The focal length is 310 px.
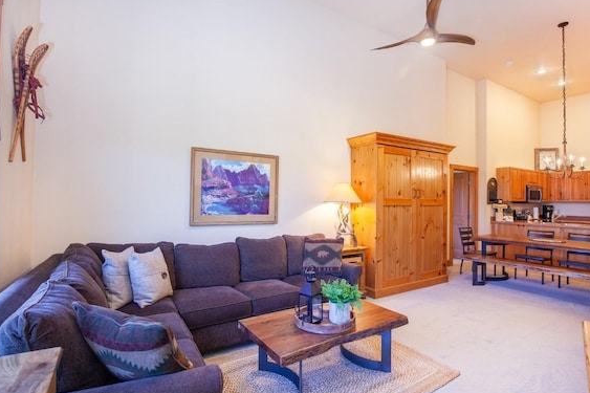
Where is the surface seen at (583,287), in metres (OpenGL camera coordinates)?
(4.61, -1.46, -4.82)

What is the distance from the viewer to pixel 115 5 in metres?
3.27

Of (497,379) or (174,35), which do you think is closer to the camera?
(497,379)

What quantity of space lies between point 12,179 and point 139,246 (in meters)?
1.09

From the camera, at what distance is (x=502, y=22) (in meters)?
4.83

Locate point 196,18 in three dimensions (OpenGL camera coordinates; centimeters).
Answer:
(-114, 207, -368)

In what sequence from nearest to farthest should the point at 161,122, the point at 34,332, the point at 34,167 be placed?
the point at 34,332
the point at 34,167
the point at 161,122

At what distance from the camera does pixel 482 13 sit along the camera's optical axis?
462 cm

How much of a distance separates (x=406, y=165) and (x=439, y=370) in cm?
293

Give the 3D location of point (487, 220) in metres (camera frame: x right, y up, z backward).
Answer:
(4.45, -0.56, -7.02)

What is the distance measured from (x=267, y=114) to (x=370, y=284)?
2.74m

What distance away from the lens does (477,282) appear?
5048 mm

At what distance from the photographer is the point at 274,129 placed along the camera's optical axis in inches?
164

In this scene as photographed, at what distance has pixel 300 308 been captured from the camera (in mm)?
2435

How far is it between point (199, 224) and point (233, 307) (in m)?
1.22

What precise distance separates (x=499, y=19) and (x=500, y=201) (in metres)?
3.95

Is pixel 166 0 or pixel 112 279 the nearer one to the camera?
pixel 112 279

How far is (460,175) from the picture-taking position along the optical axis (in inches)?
283

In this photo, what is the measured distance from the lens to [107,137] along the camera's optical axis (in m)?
3.21

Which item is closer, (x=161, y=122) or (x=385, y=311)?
(x=385, y=311)

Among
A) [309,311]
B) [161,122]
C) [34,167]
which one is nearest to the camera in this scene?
[309,311]

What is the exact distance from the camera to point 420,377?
2338mm

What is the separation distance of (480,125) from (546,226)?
257 cm
